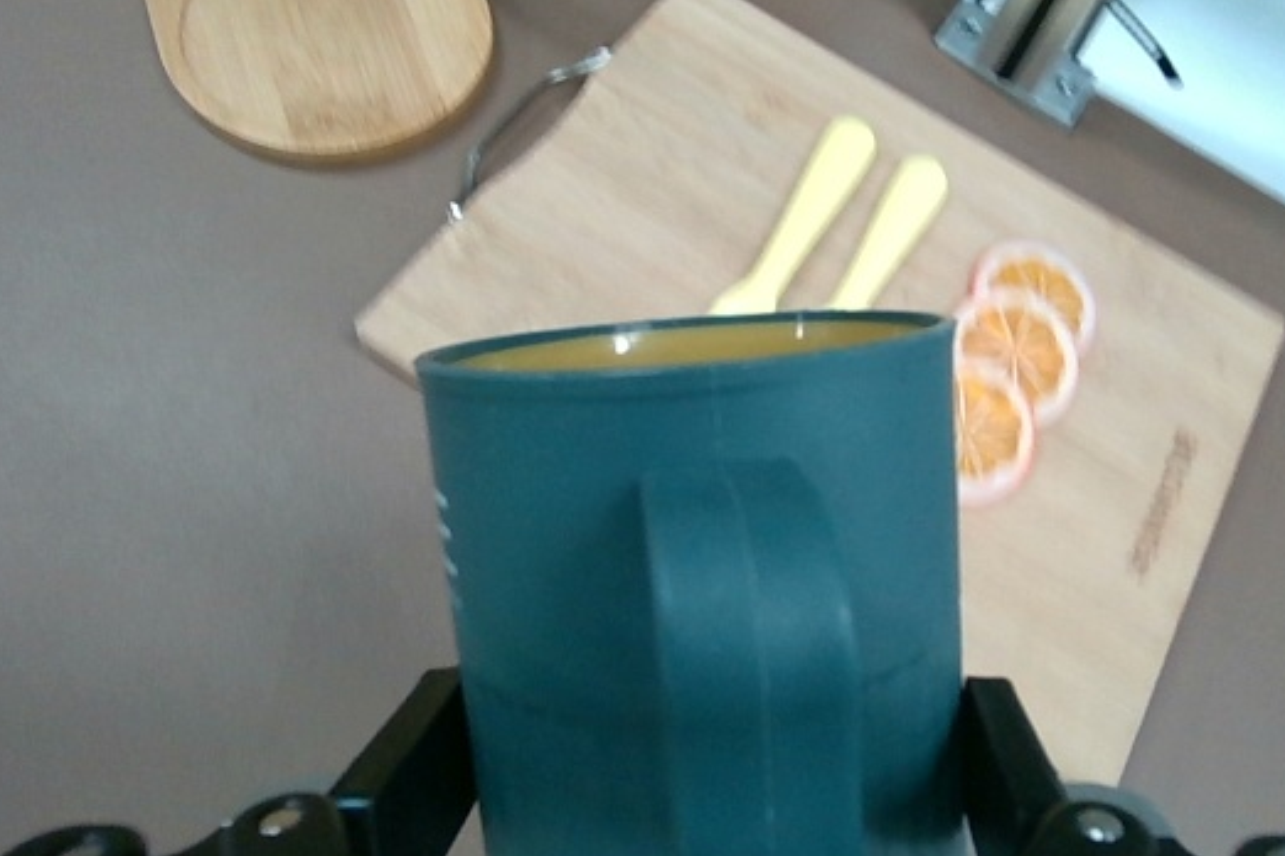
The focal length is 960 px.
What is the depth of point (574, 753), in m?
0.11
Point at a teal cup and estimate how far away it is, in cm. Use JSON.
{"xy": [697, 512], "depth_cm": 9.5}
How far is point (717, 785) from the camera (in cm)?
9.3
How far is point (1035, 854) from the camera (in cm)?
10.3
